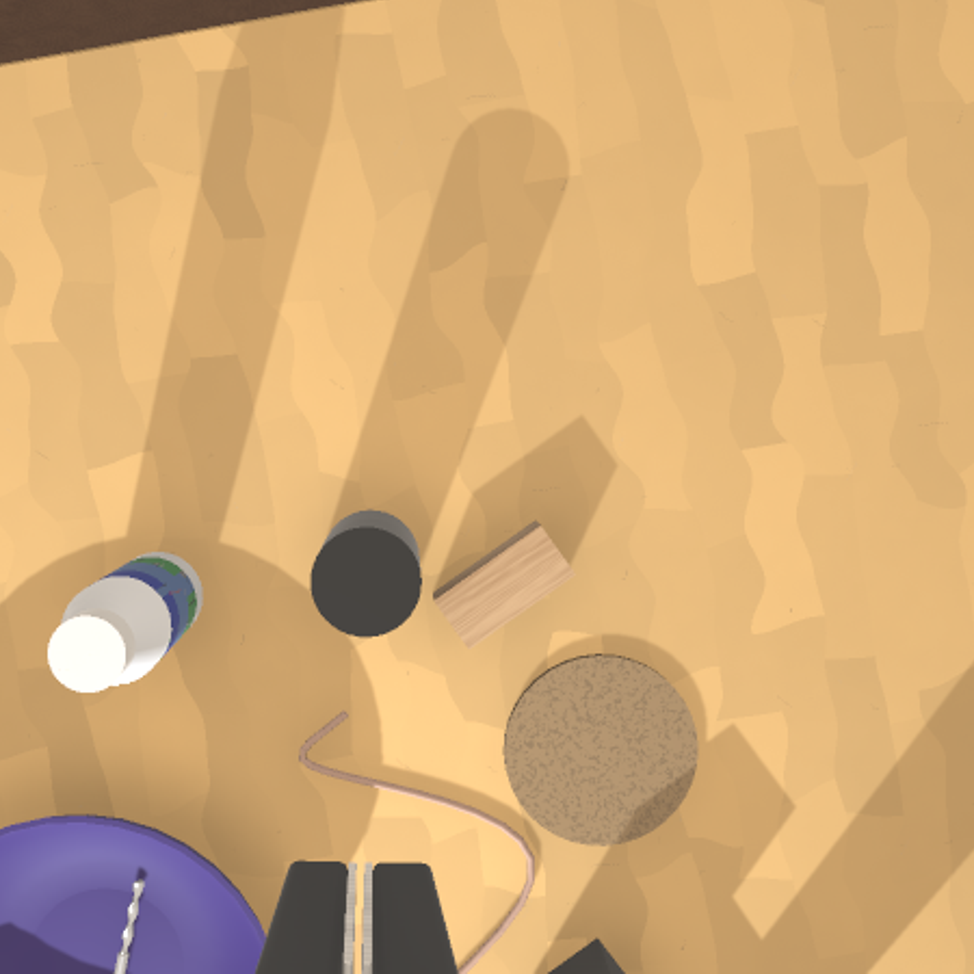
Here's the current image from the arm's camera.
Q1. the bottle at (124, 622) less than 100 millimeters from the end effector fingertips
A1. No.

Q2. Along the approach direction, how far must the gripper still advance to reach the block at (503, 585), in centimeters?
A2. 31.9 centimeters.

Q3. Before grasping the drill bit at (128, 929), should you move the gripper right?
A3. No.

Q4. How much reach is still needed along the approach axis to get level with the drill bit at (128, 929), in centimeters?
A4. 33.4 centimeters.

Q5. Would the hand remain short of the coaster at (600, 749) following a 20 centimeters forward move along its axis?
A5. Yes.

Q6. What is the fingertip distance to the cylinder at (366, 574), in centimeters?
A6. 27.8 centimeters.

